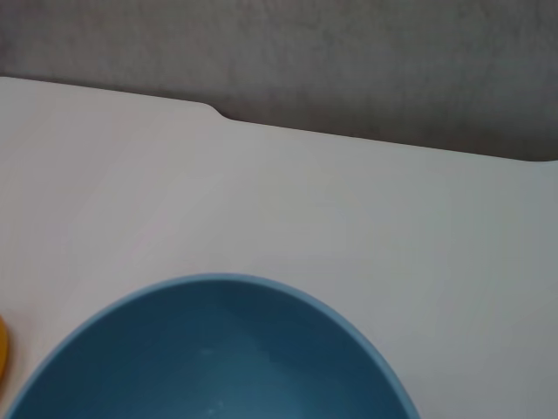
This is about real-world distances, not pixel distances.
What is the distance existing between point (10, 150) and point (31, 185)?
0.305ft

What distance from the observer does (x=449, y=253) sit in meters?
0.400

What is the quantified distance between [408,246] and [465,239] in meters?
0.043

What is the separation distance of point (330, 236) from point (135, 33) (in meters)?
0.326

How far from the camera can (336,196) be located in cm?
46.9

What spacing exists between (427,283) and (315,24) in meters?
0.254

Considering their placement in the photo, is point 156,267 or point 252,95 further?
point 252,95

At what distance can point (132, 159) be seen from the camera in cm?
56.6

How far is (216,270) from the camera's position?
423 millimetres

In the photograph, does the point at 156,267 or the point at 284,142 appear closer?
the point at 156,267

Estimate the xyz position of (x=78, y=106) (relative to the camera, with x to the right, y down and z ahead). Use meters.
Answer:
(-0.262, -0.133, 0.677)

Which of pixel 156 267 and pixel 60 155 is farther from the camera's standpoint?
pixel 60 155

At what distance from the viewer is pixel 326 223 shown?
445 millimetres

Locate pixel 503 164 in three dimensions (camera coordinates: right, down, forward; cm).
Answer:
(19.2, -4.1, 46.7)

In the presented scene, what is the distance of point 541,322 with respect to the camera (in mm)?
344

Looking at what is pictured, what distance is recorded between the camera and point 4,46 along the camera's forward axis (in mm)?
716

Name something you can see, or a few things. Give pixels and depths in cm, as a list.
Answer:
- banana (3, 349): 38.4 cm

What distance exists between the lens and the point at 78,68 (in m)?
0.679
